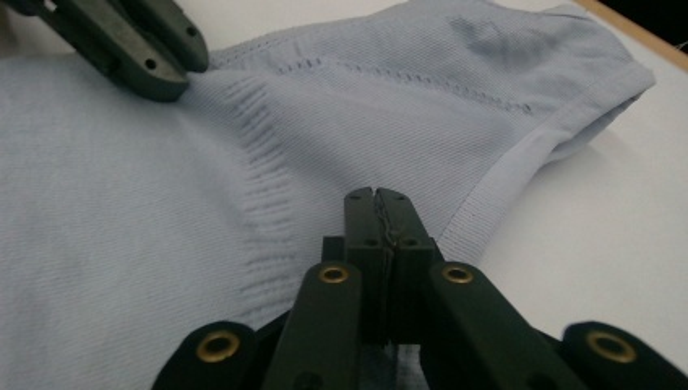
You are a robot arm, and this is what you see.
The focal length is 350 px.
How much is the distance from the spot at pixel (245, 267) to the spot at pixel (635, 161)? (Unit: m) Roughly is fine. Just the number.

0.21

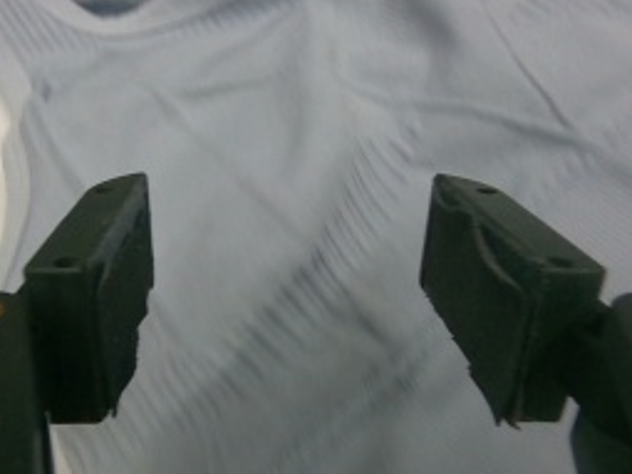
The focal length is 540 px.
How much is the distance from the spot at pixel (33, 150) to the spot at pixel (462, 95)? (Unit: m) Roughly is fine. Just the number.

0.16

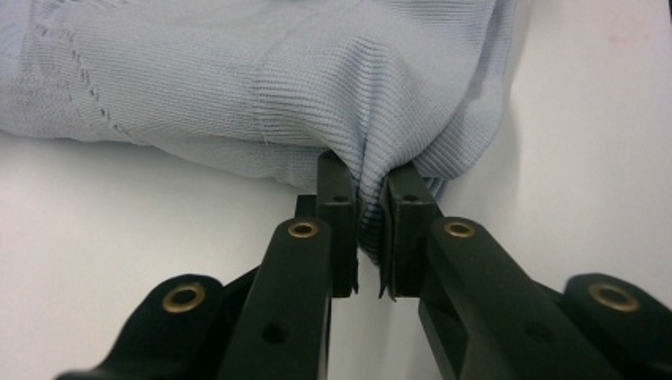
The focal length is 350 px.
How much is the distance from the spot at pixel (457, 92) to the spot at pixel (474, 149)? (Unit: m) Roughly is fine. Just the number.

0.02

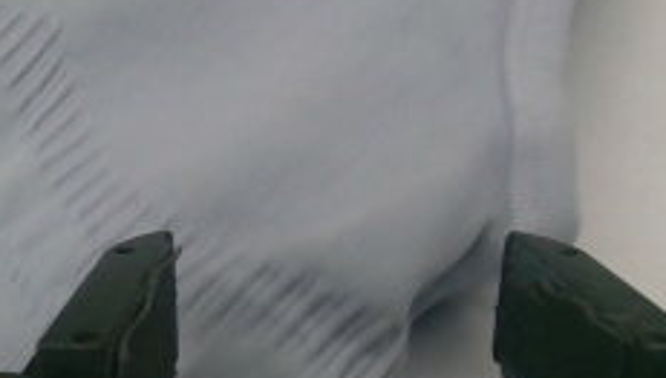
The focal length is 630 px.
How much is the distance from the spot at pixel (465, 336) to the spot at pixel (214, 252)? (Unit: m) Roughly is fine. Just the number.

0.05

